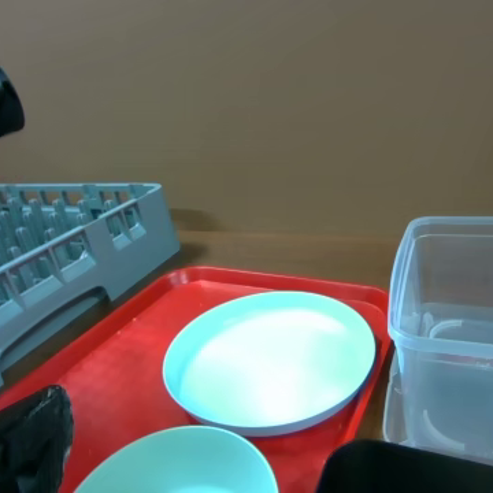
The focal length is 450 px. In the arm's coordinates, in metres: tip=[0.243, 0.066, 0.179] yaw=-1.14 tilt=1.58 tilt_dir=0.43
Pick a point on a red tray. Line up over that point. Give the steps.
Red tray: at (104, 367)
Going straight down, the gripper lands: below the image
Offset right in the image ~ -0.196 m
Offset up in the image ~ 0.263 m
Image right, in the arm's axes = (cos(yaw), sin(yaw)) = (cos(-1.14), sin(-1.14)) = (0.418, -0.909)
Image up, in the arm's axes = (-sin(yaw), cos(yaw)) = (0.909, 0.418)
Move = offset right * image right + offset up * image up = -0.196 * (0.418, -0.909) + 0.263 * (0.909, 0.418) = (0.157, 0.288) m
New position = tip + move = (0.243, 0.066) + (0.157, 0.288) = (0.400, 0.354) m
Distance to move = sqrt(0.157**2 + 0.288**2) = 0.328 m
Already lined up (within 0.02 m)? 0.328 >= 0.02, so no
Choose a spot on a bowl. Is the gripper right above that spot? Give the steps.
Bowl: at (269, 360)
Going straight down, the gripper lands: below the image
Offset right in the image ~ -0.037 m
Offset up in the image ~ 0.249 m
Image right, in the arm's axes = (cos(yaw), sin(yaw)) = (cos(-1.14), sin(-1.14)) = (0.418, -0.909)
Image up, in the arm's axes = (-sin(yaw), cos(yaw)) = (0.909, 0.418)
Move = offset right * image right + offset up * image up = -0.037 * (0.418, -0.909) + 0.249 * (0.909, 0.418) = (0.211, 0.138) m
New position = tip + move = (0.243, 0.066) + (0.211, 0.138) = (0.454, 0.204) m
Distance to move = sqrt(0.211**2 + 0.138**2) = 0.252 m
Lined up (within 0.02 m)? 0.252 >= 0.02, so no
